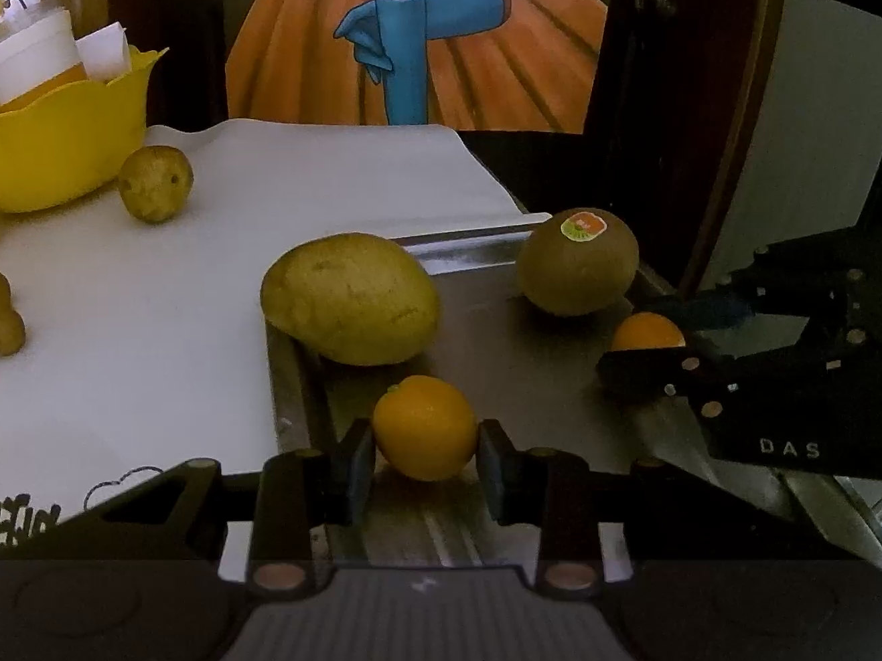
(1) What's the small orange at pixel column 422, row 420's width? Measure in mm. Leave out the unit.
Solution: 32
(2) Please give distance of the small orange at pixel column 422, row 420 from the yellow bowl at pixel column 43, row 154. Measure in mm. Leave out the unit.
Solution: 325
(3) Find which of the yellow bowl and the small orange at pixel column 422, row 420 lies farther from the camera.
Solution: yellow bowl
(4) How far from the camera would you say the brown round fruit at pixel column 2, row 332 is? Measure in mm. Leave out the unit.
Solution: 183
